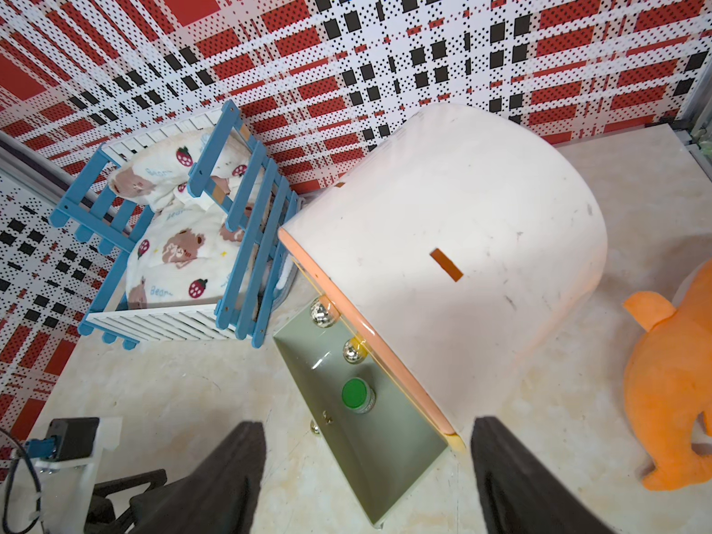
(1) How far does the orange soft toy at [704, 354] sit from the gripper fingertips (centimeters)?
Solution: 33.6 centimetres.
